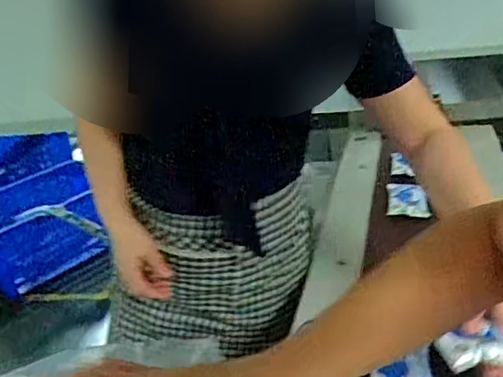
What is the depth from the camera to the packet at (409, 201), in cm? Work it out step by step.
Edges: (386, 214), (432, 214)
Real span parallel to the image plane ≈ 10.3 cm
Span in the image = 432 - 386 = 46 px
Focal length ≈ 510 px
Depth = focal length × real span / span in the image = 510 × 10.3 / 46 = 114.2 cm
